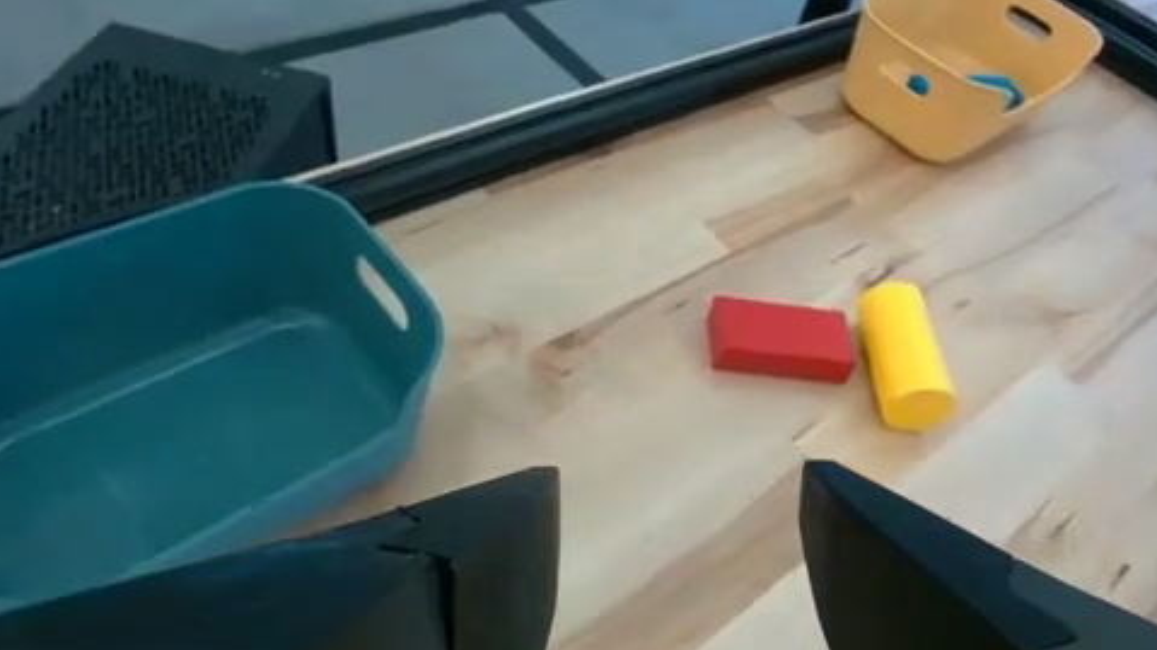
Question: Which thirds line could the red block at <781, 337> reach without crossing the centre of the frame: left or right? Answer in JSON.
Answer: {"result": "right"}

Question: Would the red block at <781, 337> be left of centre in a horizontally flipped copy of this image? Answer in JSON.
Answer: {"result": "yes"}

